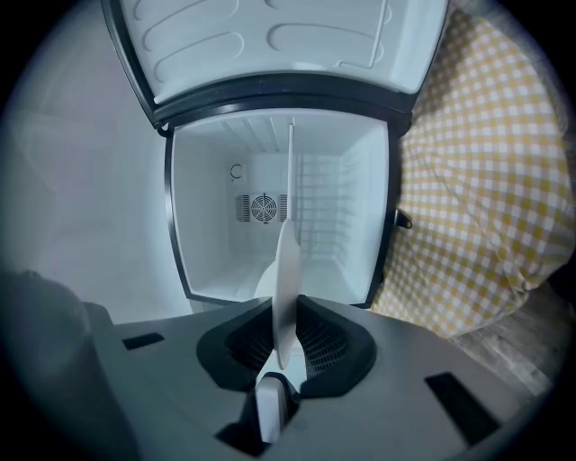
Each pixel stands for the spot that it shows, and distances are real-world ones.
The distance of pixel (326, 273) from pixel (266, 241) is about 21.1cm.
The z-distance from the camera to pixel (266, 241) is 44.4cm.
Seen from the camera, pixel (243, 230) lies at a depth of 43.8cm.
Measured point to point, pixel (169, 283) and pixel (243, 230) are 160.7cm apart.
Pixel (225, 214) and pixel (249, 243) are 12.4cm apart.
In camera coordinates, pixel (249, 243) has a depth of 44.7cm.
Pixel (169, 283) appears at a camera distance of 124.6cm.
